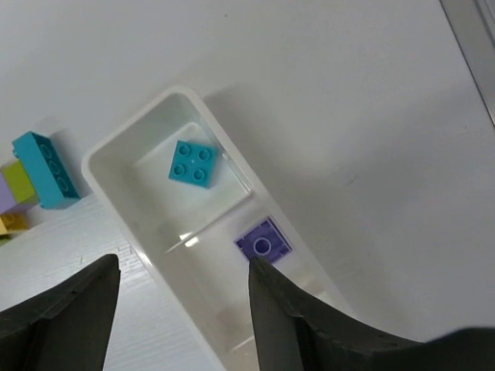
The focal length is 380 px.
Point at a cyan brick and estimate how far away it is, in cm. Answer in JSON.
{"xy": [193, 163], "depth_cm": 29.8}
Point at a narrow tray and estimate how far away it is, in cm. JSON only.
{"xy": [133, 123], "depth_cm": 26.2}
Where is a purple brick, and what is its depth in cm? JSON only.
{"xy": [262, 244], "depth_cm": 28.7}
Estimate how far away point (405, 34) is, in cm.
29.4
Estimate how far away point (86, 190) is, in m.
0.332
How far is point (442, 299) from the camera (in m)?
0.293
